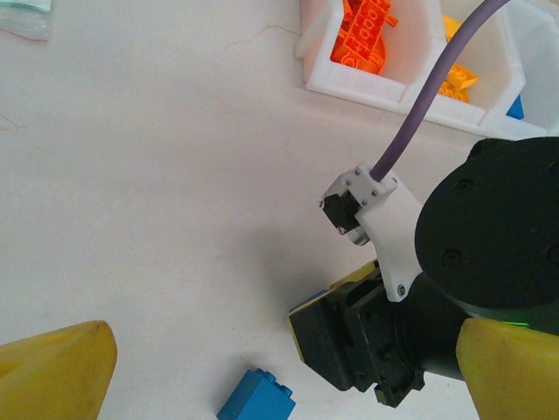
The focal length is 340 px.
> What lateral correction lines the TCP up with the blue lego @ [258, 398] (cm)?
1.6cm left
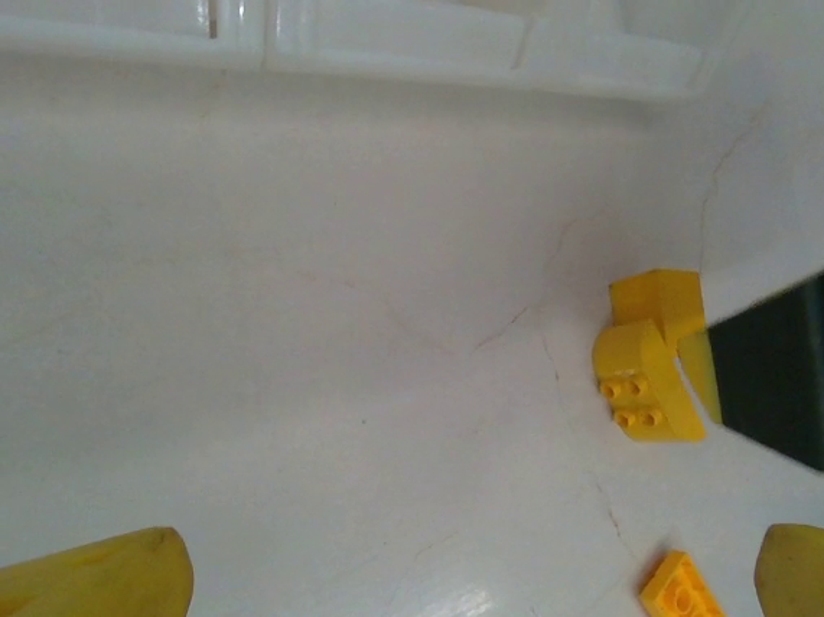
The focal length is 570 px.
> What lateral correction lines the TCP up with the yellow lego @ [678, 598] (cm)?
10.4cm right
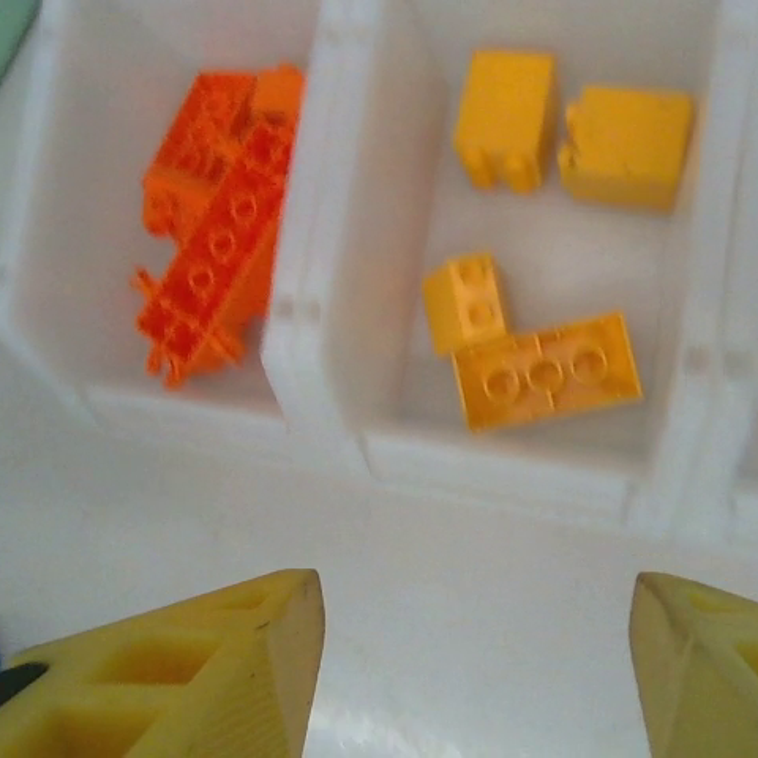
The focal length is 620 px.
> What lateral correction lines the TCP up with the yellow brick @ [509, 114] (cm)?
1.1cm right
